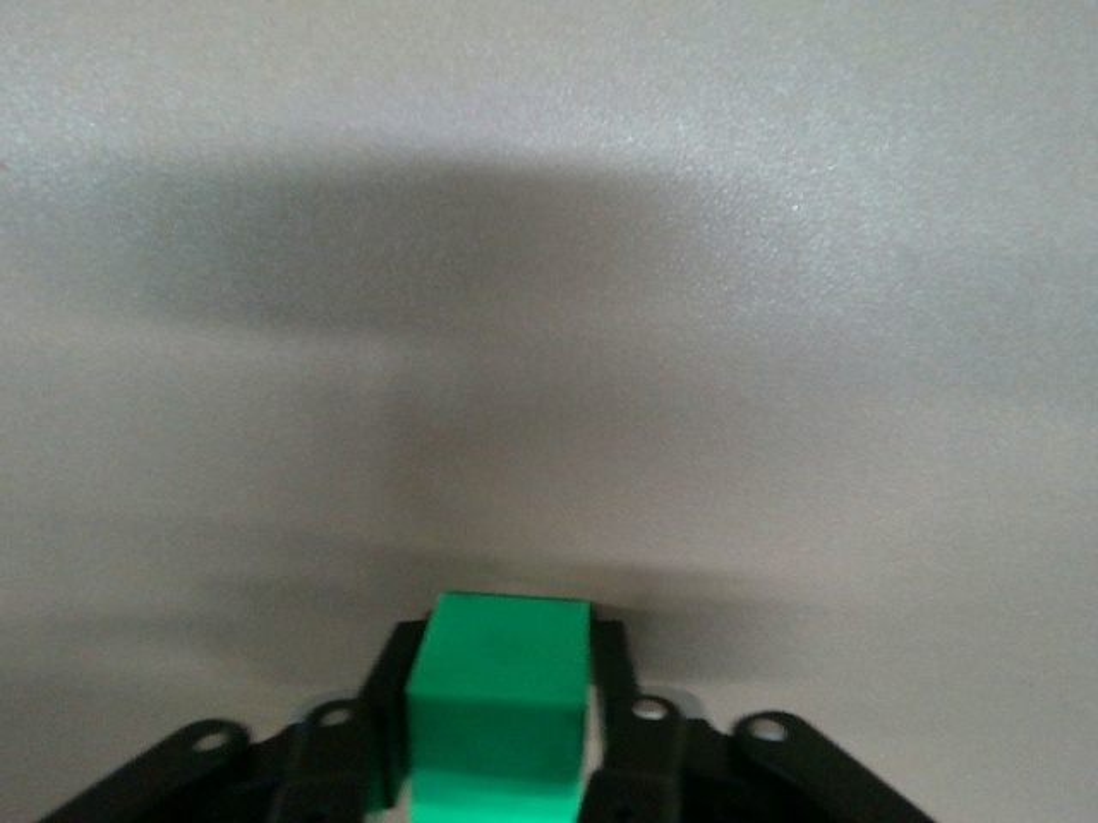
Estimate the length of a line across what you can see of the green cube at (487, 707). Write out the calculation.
Real size ~ 3.4 cm
Edge pixels: (407, 707), (587, 707)
Size in the image = 587 - 407 = 180 px
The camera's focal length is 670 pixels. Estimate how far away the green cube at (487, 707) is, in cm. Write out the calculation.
Distance from the camera = focal length * real size / size in the image = 670 * 3.4 / 180 = 12.7 cm
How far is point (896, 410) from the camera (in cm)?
14.3
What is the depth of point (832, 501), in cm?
15.0
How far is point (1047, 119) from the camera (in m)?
0.125
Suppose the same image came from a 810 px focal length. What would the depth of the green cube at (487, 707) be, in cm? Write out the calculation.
Distance from the camera = focal length * real size / size in the image = 810 * 3.4 / 180 = 15.3 cm
